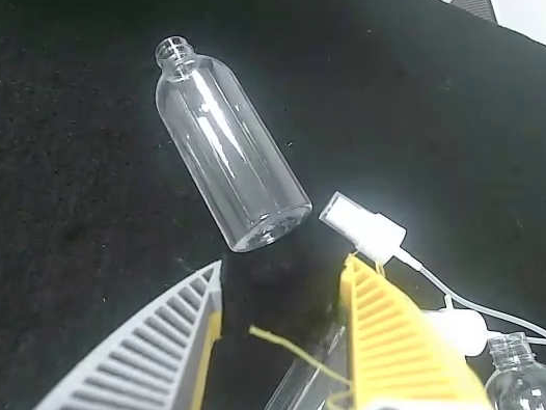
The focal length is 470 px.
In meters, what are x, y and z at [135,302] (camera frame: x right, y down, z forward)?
(-0.058, 0.041, 0.200)

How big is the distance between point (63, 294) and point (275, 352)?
92mm

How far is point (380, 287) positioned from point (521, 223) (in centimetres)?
22.9

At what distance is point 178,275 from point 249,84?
13.0 cm

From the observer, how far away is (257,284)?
0.223 metres

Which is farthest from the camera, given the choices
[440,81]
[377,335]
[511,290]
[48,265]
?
[440,81]

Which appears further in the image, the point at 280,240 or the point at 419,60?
the point at 419,60

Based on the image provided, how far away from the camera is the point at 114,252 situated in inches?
8.19

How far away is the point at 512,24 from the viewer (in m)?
1.134

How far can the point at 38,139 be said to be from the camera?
0.223 meters

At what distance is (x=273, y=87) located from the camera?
290 mm

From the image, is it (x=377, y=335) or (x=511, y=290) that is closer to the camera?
(x=377, y=335)

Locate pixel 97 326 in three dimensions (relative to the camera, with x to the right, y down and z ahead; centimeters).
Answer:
(-7.1, 4.9, 19.1)

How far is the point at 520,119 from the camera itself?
0.363 meters

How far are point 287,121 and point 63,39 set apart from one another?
129 millimetres

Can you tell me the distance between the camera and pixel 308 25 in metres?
0.332

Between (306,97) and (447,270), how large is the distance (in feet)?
0.438

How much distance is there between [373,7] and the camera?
368 mm

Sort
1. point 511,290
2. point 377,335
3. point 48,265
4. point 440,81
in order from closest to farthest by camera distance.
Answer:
point 377,335
point 48,265
point 511,290
point 440,81

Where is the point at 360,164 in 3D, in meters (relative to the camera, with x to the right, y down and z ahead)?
(0.053, -0.024, 0.283)

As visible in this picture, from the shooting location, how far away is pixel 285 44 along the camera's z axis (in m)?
0.314

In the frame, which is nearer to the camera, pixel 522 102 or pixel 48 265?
pixel 48 265

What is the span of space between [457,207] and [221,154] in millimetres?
161
